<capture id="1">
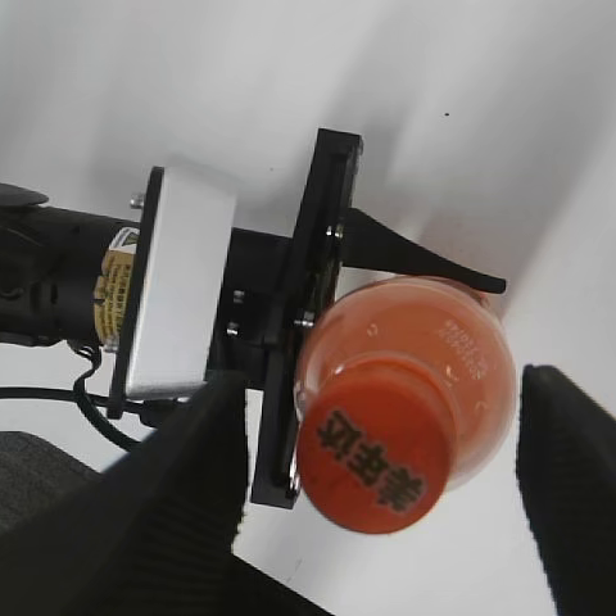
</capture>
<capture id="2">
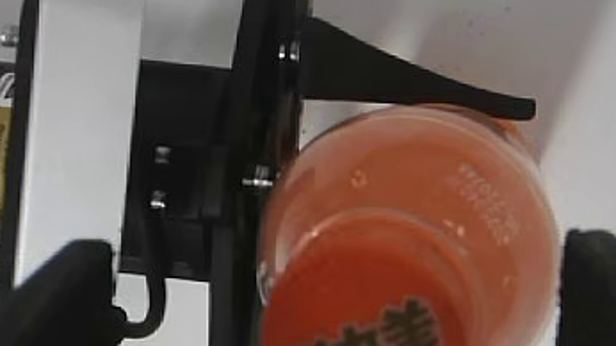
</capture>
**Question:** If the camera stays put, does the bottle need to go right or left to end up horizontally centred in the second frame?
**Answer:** Left.

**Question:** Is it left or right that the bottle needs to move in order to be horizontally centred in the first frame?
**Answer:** Left.

